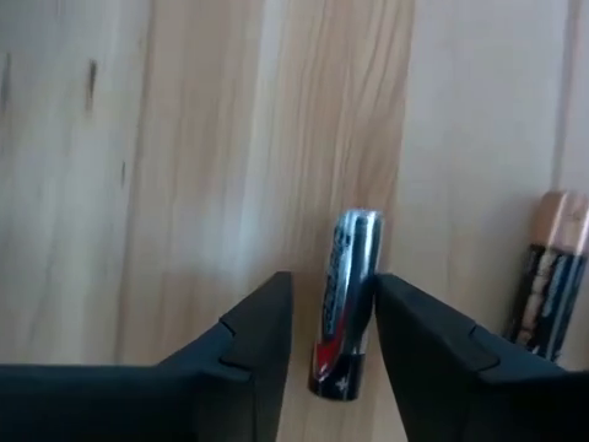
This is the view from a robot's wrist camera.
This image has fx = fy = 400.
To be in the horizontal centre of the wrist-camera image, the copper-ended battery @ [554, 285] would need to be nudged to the left.
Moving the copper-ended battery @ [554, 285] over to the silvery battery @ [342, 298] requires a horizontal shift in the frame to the left.
